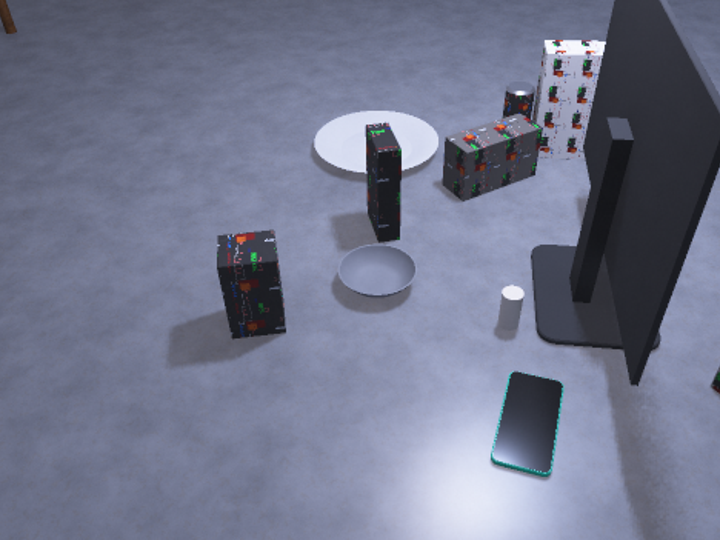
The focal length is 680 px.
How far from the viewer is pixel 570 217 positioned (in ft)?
3.875

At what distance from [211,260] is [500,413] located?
530mm

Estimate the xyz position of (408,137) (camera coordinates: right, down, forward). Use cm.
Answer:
(9.9, -26.9, 139.5)

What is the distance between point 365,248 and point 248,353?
25.9 centimetres

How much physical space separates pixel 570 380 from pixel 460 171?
44.7cm

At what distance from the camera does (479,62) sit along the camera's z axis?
167.9 centimetres

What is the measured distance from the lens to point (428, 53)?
1.728 metres

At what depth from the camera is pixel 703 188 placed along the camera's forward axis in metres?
0.593

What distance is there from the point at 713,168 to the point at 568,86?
702 mm

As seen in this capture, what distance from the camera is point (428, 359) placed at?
3.079ft

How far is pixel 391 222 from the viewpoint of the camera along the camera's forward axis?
3.667 ft

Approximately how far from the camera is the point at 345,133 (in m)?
1.410

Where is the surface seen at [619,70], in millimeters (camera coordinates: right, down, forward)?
(356, -275, 940)

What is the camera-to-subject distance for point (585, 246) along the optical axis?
0.943 meters

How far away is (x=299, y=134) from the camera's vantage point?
1.426 m

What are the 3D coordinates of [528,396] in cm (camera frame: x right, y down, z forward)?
(21.7, 16.2, 87.4)
